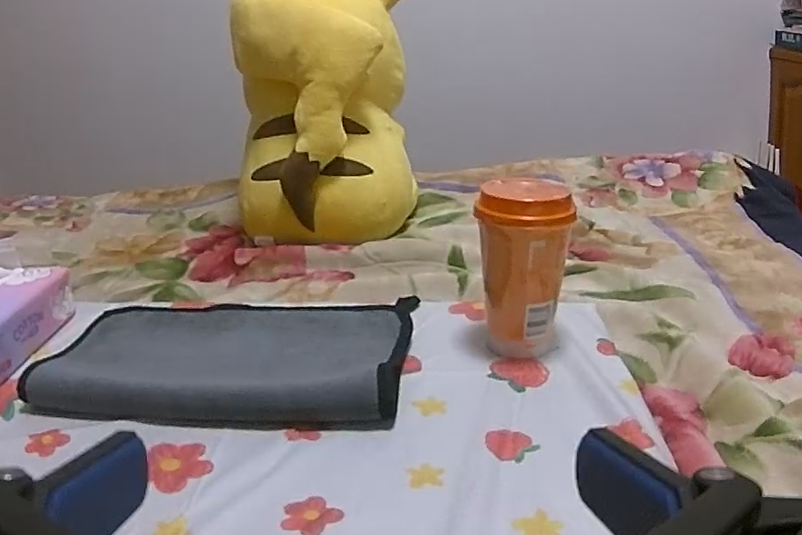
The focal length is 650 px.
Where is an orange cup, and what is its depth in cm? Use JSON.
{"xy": [526, 219], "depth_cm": 47.7}
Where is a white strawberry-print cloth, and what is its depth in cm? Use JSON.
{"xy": [457, 509], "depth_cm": 36.4}
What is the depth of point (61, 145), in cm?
189.3
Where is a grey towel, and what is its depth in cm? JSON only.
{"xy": [232, 366], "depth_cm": 51.0}
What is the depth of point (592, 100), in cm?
175.1
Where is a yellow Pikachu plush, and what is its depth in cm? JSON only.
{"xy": [325, 172], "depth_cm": 81.4}
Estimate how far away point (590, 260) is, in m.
0.758
